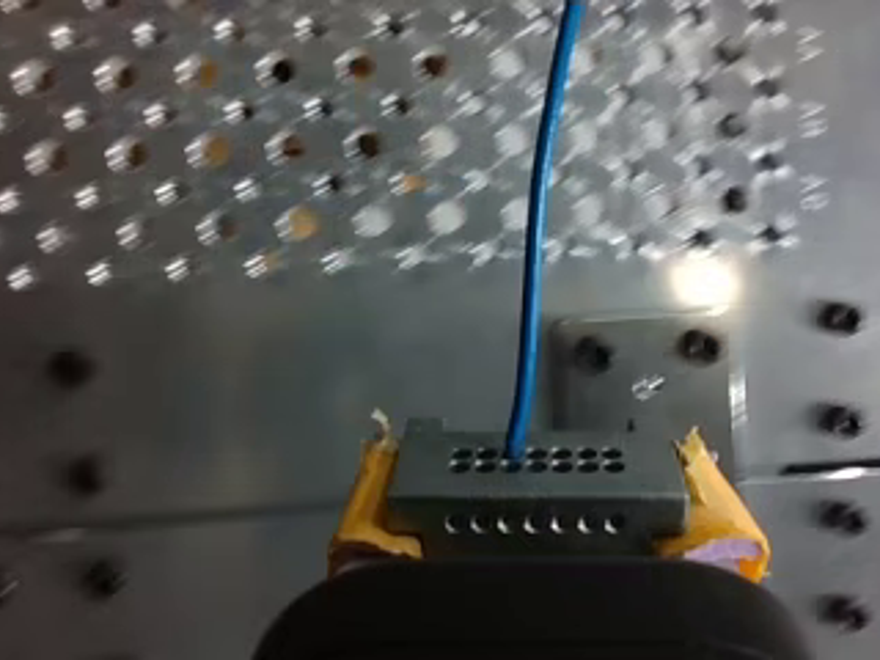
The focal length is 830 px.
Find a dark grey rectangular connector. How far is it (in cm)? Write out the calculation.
Location: (589, 499)
Edges: (391, 488), (683, 488)
Size in pixels = 683 - 391 = 292 px
Physical size ~ 4.0 cm
Distance from the camera = focal length * physical size / size in pixels = 830 * 4.0 / 292 = 11.4 cm
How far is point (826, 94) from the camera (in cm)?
23.0
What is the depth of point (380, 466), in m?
0.126
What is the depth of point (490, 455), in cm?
12.3
